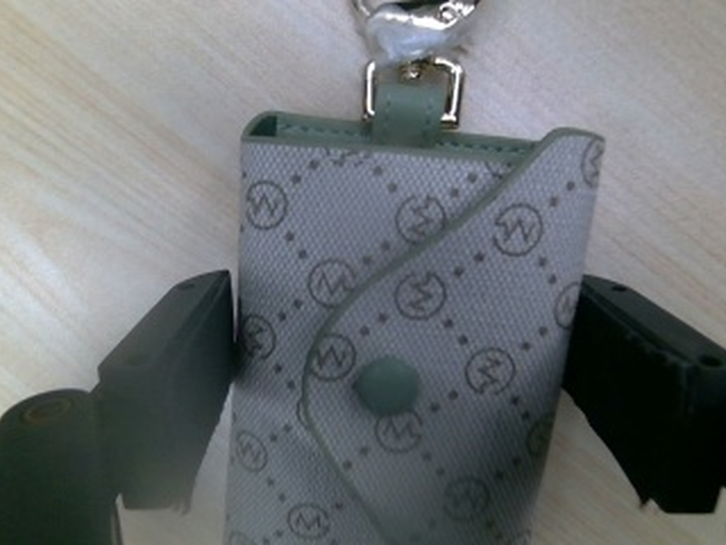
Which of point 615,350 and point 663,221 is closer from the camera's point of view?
point 615,350

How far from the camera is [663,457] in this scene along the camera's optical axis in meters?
0.07

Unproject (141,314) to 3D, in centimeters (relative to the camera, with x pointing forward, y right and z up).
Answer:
(11.4, -5.2, -1.0)

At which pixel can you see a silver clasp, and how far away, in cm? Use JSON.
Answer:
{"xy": [411, 30], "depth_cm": 8.8}

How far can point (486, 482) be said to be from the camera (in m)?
0.09

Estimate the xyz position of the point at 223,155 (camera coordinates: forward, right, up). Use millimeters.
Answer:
(105, -30, 25)

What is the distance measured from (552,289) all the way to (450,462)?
0.04 meters

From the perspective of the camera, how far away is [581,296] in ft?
0.27

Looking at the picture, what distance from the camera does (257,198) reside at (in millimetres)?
86

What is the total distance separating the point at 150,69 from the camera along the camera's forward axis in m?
0.10

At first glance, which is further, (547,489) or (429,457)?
(547,489)

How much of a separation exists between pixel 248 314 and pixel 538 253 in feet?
0.16

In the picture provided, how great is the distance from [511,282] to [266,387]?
4.4cm

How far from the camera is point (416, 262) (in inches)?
3.09

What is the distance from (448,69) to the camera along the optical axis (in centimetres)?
9.0

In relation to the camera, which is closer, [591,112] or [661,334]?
[661,334]

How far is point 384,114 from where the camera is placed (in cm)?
8.9

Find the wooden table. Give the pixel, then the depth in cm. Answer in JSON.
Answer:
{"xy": [17, 171], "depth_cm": 10.9}

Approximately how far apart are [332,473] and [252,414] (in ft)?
0.07

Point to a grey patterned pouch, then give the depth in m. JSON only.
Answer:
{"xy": [416, 282], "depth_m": 0.079}
